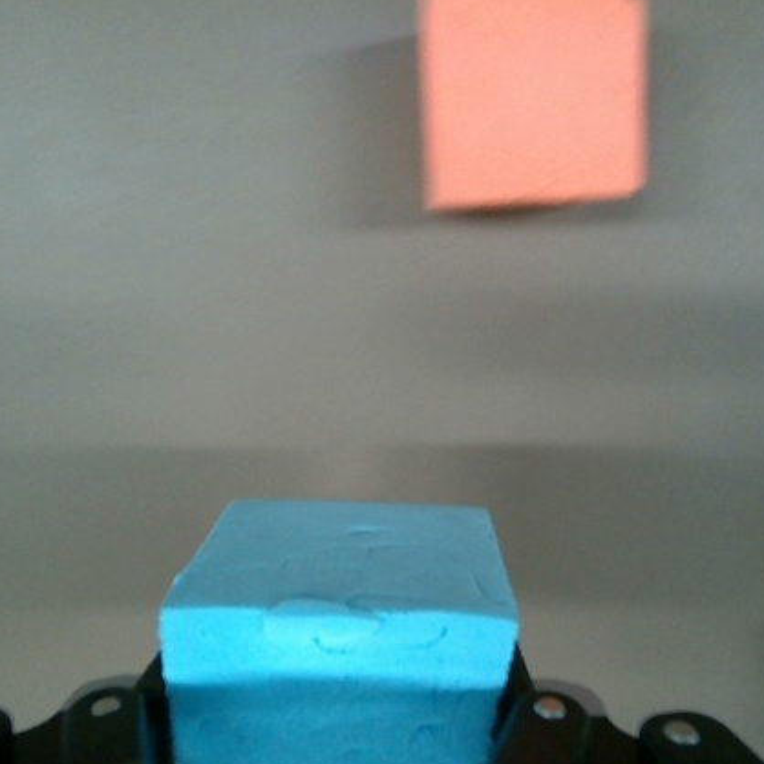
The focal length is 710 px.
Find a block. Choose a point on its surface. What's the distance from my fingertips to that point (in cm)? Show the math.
Where the fingertips would meet: pixel (352, 640), depth: about 16.4 cm
Block: pixel (340, 635), depth: about 11.5 cm
Ahead = object depth - fingertip depth = 11.5 - 16.4 = -4.9 cm
Right of the fingertips: about 0.1 cm
Down from the fingertips: about -1.9 cm
Distance = sqrt(ahead^2 + right^2 + down^2) = sqrt((-4.9)^2 + 0.1^2 + (-1.9)^2) = 5.3 cm
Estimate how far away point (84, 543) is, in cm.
29.7
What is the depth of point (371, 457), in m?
0.285
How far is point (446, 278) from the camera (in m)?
0.269
